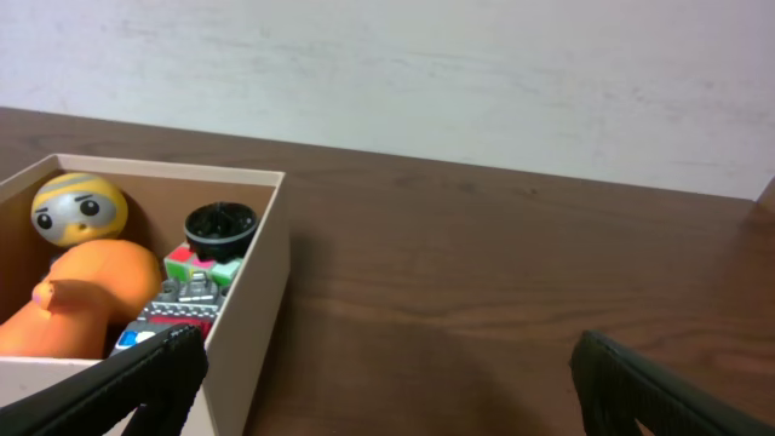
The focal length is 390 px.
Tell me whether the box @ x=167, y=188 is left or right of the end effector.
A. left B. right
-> A.
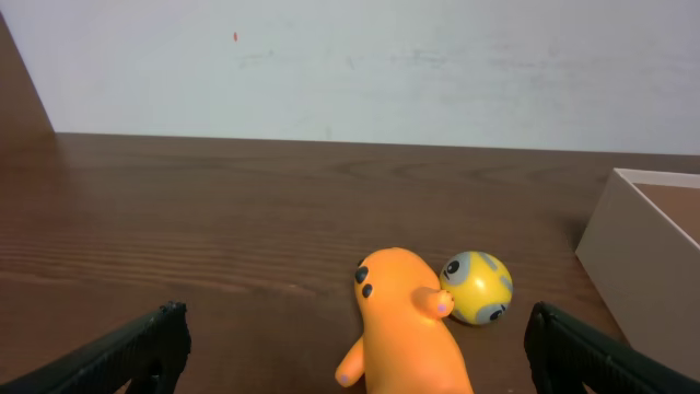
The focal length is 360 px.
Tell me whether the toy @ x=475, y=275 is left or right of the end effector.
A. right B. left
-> A.
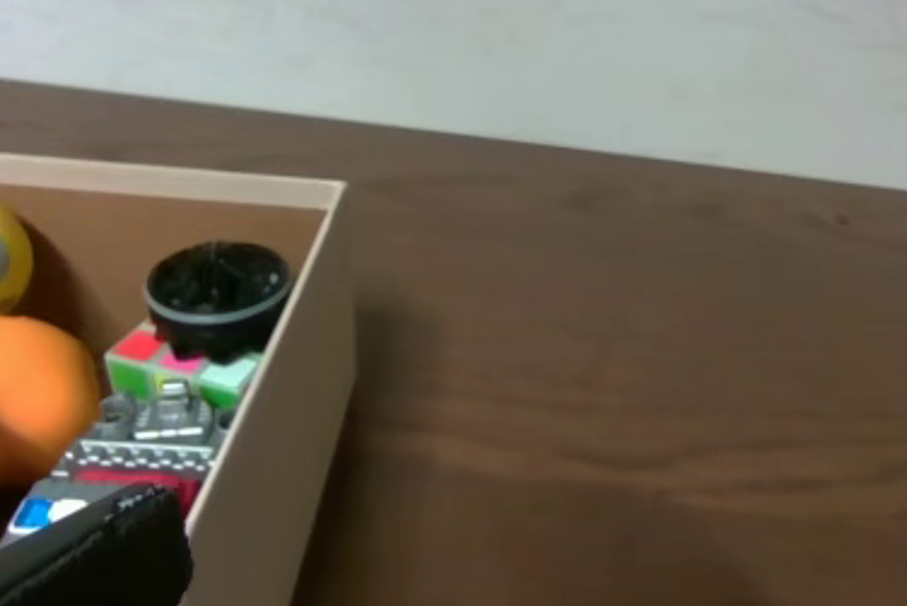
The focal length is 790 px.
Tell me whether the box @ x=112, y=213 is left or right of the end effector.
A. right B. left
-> B.
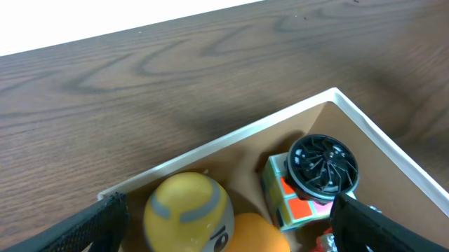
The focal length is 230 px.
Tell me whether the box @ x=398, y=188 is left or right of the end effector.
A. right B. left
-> A.
